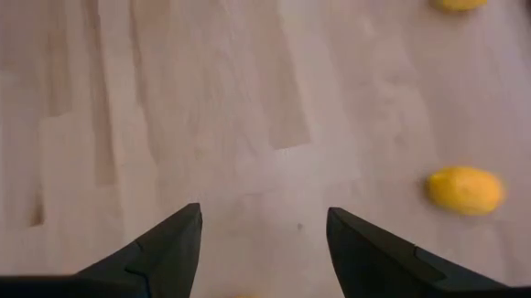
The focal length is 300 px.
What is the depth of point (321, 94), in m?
0.36
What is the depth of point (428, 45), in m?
0.36
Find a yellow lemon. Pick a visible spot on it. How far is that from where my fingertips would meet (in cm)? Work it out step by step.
Where the fingertips would meet: at (269, 216), depth ≈ 10.9 cm
Yellow lemon: at (464, 188), depth ≈ 29.0 cm
Forward = object depth − fingertip depth = 29.0 − 10.9 = 18.1 cm
Right of the fingertips ≈ 21.0 cm
Down from the fingertips ≈ 0.4 cm
Straight-line distance = √(forward² + right² + down²) = √(18.1² + 21.0² + 0.4²) = 27.7 cm
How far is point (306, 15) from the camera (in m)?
0.38
